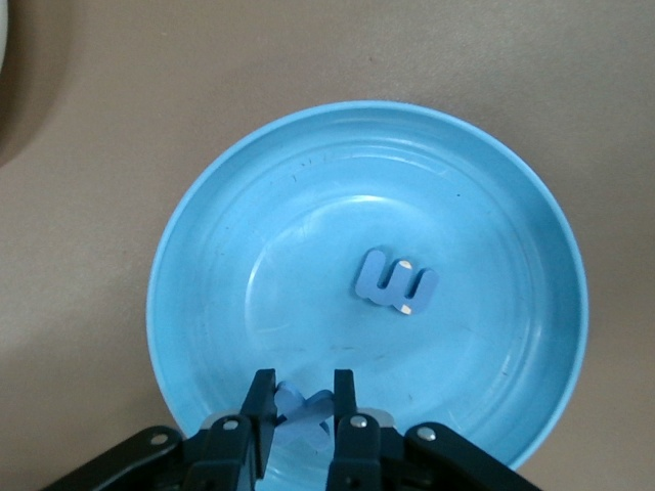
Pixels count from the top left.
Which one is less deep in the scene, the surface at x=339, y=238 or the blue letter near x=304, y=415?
blue letter near x=304, y=415
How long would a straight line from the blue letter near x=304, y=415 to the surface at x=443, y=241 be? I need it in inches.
4.1
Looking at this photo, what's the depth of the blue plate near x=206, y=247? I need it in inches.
7.3
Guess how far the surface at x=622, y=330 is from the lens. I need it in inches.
8.0
